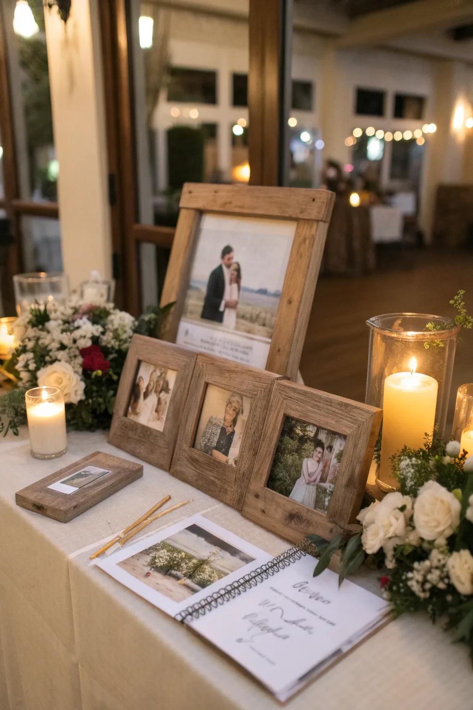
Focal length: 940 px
The distance between the camera and the pillar candle at pixel (406, 416) comes out to 111.2cm.
In terms of distance to the camera, between the glass hurricane candle holder at pixel (409, 380) and point (338, 253) the larger belongs to point (338, 253).
Taking depth into account, the open spiral notebook at pixel (250, 600) and the glass hurricane candle holder at pixel (409, 380) are 32.8cm apart.
The estimated distance from the pillar candle at pixel (406, 416) to the small photo in narrow frame at pixel (306, 463) is 13.4cm.
Relative to the camera, the votive candle in glass at pixel (46, 422) is deeper than the small photo in narrow frame at pixel (306, 463) by 18.2cm.
From where the picture was taken, point (453, 241) is about 128.8cm away.
Of point (439, 585) and point (224, 20), the shallower in depth is point (439, 585).
The Euclidean distance from the votive candle in glass at pixel (46, 422) to point (453, 241) measures 60.4cm.
